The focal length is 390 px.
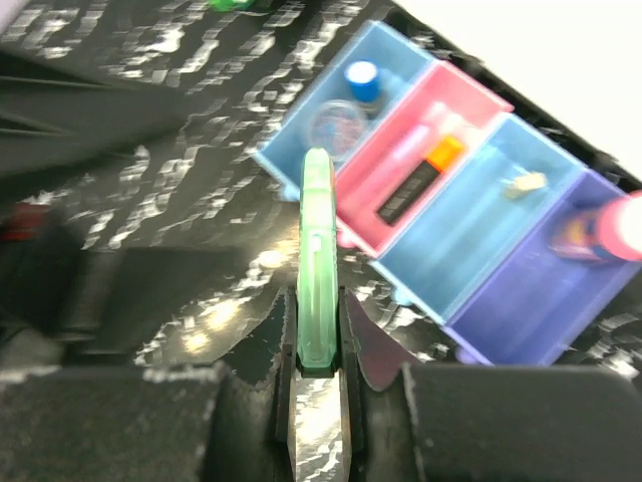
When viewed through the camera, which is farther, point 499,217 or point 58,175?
point 499,217

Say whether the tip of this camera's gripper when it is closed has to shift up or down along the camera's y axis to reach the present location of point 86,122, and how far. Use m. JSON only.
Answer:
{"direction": "up", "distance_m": 0.054}

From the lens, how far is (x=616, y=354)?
345mm

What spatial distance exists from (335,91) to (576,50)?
209 mm

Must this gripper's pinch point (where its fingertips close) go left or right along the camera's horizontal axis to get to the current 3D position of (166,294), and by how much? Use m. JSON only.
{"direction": "left", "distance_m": 0.077}

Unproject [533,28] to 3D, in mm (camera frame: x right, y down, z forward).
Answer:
(182, -190, 340)

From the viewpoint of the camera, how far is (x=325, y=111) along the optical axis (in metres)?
0.378

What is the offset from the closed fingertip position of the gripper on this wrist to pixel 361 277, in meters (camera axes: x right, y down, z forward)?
(0.039, 0.014, 0.255)

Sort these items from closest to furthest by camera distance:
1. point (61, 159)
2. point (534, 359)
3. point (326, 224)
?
point (61, 159) < point (326, 224) < point (534, 359)

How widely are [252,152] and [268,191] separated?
5.1 cm

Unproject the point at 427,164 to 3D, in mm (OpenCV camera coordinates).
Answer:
(100, -79, 382)

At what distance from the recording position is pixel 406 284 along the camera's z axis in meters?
0.388

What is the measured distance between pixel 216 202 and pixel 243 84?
14.3cm

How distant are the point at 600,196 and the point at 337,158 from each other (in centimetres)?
22.1

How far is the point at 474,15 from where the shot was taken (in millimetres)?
363

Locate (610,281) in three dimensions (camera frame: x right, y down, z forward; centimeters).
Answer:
(21.6, 2.8, 29.4)

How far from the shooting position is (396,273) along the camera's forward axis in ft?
1.280

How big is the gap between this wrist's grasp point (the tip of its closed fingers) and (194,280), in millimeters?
81

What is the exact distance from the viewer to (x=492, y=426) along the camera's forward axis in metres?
0.031

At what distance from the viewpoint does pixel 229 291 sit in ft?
1.428

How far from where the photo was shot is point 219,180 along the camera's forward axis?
17.88 inches

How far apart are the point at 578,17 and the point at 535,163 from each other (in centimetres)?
11.9

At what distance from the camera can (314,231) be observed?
13.2 cm

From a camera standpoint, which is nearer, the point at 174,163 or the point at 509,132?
the point at 509,132

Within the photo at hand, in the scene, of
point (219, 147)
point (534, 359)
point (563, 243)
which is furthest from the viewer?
point (219, 147)

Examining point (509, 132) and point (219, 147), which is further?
point (219, 147)

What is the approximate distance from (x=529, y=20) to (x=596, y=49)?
61 millimetres
